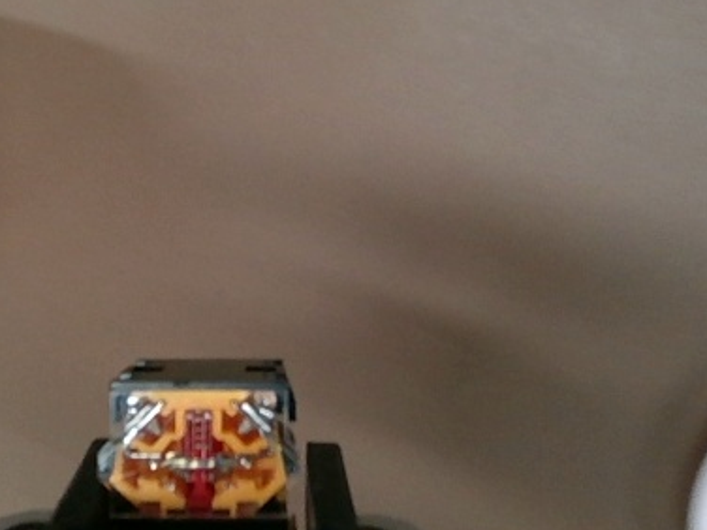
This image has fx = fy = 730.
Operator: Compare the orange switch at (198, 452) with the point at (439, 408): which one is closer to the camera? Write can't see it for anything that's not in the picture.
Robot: orange switch at (198, 452)
